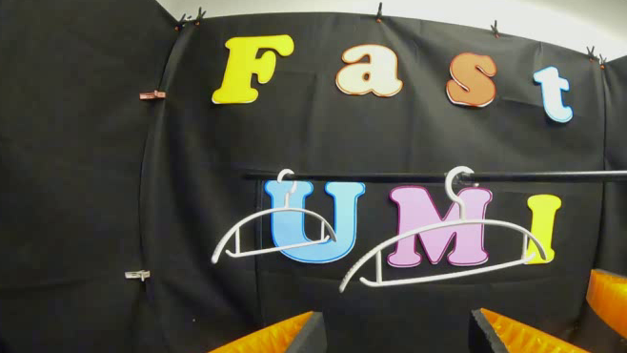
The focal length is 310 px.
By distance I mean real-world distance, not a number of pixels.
How much is the distance from pixel (378,31) to pixel (318,255)?
Straight line: 0.954 metres.
Which object lies further away from the lens, pixel (472,229) or pixel (192,88)?
Probably pixel (192,88).
Give the depth of pixel (318,255) relative to the camera.
Roughly 0.966 metres from the viewpoint.
So how far away from us is pixel (522,67) in this picture?
I'd say 0.943 metres.
Find the depth of pixel (378,31).
It's about 1.046 metres away.
For this image, is pixel (262,163) less than 0.5 metres away from the camera?
no
How long would a straight line from pixel (522,67) to pixel (262,163) be?
1.100 metres
